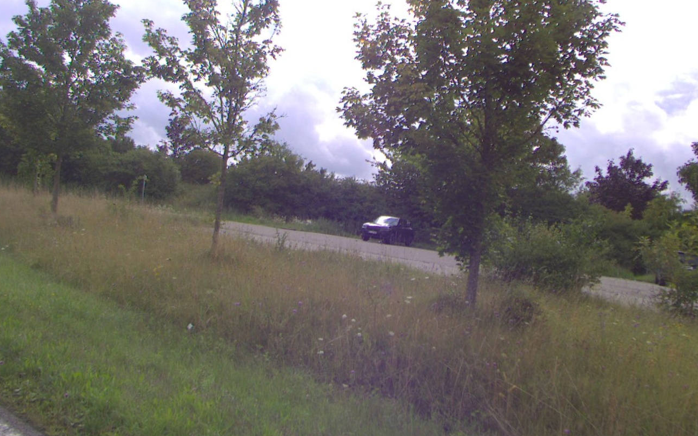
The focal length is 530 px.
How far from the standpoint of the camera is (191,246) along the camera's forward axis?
33.2 feet

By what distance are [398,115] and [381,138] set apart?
493mm

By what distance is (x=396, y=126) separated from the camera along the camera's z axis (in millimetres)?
8578

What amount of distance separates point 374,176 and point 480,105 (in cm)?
3291

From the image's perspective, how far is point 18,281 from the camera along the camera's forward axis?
839 cm

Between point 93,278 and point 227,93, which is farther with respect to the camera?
point 227,93

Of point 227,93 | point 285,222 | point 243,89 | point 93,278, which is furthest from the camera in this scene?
point 285,222

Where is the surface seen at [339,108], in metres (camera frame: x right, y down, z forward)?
(-0.14, -1.61, 8.21)

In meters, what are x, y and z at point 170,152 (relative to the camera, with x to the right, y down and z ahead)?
(-17.05, -6.02, 51.51)

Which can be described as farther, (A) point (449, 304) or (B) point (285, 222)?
(B) point (285, 222)

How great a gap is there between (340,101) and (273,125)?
4280 mm

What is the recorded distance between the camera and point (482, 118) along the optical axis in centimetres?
898

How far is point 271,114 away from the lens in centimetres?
1246

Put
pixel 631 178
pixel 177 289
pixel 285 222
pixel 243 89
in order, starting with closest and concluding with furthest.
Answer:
pixel 177 289 → pixel 243 89 → pixel 285 222 → pixel 631 178

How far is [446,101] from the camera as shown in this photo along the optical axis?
725 centimetres

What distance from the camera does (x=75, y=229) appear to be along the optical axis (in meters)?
14.1

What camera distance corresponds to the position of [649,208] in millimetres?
34980

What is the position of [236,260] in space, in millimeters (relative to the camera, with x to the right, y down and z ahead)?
(-2451, 878, 11663)

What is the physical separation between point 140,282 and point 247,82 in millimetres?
5842

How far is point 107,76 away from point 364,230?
55.1 feet

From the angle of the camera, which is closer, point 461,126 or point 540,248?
point 461,126

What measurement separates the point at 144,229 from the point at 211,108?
6849mm

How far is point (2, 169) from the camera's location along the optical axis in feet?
146
